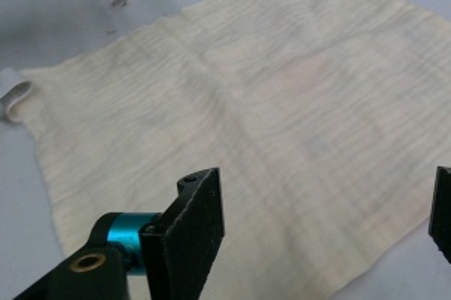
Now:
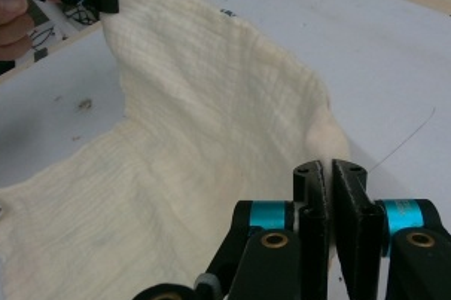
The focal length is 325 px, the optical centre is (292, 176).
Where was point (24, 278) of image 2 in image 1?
[62, 153]
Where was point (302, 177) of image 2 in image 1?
moved
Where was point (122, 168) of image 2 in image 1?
[169, 58]
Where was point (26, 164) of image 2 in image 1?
[53, 52]
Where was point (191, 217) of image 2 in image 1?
[254, 102]
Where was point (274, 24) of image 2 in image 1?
out of view
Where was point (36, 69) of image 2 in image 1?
out of view
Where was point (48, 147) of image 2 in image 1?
[78, 38]
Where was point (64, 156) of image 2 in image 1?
[99, 46]
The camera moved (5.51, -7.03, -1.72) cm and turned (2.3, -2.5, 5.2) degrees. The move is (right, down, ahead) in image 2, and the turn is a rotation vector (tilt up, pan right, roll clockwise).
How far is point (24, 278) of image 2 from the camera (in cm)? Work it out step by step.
In image 1: (62, 153)
Lens distortion: small
With the camera's turn undone = (62, 153) rotated by (-2.3, 2.5, -5.2) degrees = (82, 186)
Disparity in y = 186 - 278 = -92 px
Pixels from centre = 186 - 176 = 10 px
Depth = (focal length · move down - pixels from centre · move ahead) / disparity = (325 · (-7.03) - 10 · (-1.72)) / (-92) = (-2284.75 - (-17.2)) / (-92) = -2267.55 / (-92) = 24.6 cm
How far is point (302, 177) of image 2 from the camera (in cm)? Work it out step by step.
In image 1: it moved, so can't triangulate
Depth ≈ 10.2 cm
